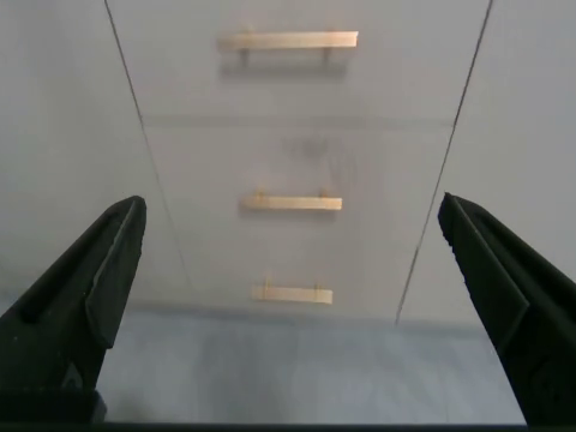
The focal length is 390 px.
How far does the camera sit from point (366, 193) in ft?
1.78

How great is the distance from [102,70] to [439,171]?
43.6cm

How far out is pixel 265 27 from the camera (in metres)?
0.41

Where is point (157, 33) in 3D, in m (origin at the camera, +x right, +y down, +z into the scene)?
(-0.144, -0.202, 0.420)

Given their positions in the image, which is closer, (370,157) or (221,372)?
(370,157)

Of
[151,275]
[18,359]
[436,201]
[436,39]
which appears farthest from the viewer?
[151,275]

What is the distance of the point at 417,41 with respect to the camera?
1.319 feet

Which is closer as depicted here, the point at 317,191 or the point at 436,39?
the point at 436,39

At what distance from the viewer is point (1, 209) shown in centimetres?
65.3

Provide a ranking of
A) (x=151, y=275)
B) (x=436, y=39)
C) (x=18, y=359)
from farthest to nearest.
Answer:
1. (x=151, y=275)
2. (x=436, y=39)
3. (x=18, y=359)

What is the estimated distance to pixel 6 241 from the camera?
2.357 ft

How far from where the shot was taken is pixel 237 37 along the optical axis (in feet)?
1.33

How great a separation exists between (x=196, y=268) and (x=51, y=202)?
26.9 centimetres

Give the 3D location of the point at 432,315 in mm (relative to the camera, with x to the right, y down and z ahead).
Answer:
(258, 178, 711)

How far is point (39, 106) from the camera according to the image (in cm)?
49.9

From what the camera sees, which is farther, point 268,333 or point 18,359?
point 268,333

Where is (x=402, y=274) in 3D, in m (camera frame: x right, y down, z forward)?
(0.185, 0.095, 0.644)

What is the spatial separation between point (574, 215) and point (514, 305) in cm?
54.7

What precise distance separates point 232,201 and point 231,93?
17.3cm

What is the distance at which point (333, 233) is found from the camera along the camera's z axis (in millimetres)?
601

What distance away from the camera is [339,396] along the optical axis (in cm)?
75.9

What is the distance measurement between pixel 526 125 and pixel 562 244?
8.65 inches

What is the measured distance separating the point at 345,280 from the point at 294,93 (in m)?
0.35
